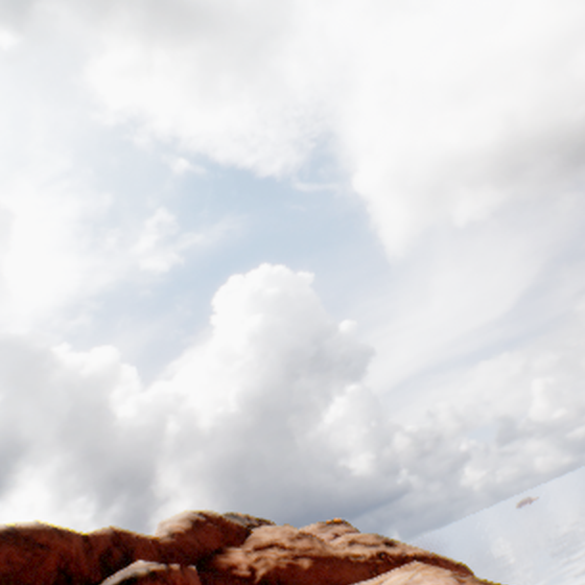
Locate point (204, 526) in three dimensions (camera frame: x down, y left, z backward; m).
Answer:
(13.59, 4.83, -34.73)

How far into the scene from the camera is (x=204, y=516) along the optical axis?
3561cm

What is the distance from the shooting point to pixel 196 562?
104ft

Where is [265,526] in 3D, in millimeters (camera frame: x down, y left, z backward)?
(15123, 1555, -38480)

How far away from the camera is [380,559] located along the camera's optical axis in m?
35.9

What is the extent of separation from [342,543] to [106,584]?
19.8 meters

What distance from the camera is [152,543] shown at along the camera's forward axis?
30077 mm

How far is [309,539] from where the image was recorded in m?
36.6

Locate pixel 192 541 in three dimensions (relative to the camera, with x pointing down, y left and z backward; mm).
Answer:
(13573, 5146, -32647)

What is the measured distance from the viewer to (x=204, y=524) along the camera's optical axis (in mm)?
34886

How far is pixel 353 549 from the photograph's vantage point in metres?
36.8

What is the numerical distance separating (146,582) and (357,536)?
2079cm

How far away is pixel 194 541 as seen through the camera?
32737mm

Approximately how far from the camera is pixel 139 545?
96.0ft
